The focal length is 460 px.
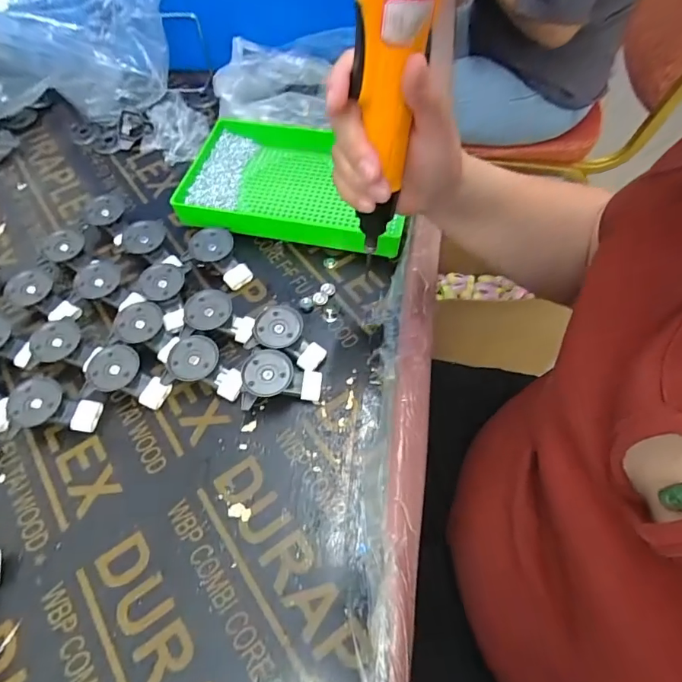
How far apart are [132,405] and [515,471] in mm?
319

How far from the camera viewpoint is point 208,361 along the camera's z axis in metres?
0.40

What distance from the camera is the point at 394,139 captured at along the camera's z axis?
29.7 cm

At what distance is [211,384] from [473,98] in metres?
0.81

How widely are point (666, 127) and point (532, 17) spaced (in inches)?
16.48

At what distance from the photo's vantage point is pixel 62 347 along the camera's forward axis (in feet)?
1.33

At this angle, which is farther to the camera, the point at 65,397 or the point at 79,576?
the point at 65,397

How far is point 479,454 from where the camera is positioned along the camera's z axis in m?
0.39

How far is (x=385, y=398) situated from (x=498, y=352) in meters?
0.54

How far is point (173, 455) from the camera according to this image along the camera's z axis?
380 mm

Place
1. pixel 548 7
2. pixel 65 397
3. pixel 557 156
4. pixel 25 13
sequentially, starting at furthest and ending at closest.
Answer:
pixel 557 156, pixel 548 7, pixel 25 13, pixel 65 397

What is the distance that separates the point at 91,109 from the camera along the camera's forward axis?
0.60m

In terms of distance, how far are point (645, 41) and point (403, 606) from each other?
4.056 ft

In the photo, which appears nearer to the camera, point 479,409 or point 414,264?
point 414,264

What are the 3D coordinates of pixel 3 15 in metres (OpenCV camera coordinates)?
(-0.398, -0.384, 0.542)

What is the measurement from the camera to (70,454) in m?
0.38

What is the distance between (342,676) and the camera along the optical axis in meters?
0.30

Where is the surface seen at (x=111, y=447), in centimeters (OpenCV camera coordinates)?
(-19.2, 9.0, 38.5)

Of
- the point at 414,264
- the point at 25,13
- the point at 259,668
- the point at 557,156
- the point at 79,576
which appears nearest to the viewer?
the point at 259,668

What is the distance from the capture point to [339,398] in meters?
0.40

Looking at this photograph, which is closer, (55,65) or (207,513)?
(207,513)

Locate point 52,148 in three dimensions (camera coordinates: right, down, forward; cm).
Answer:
(-37.3, -24.9, 59.5)
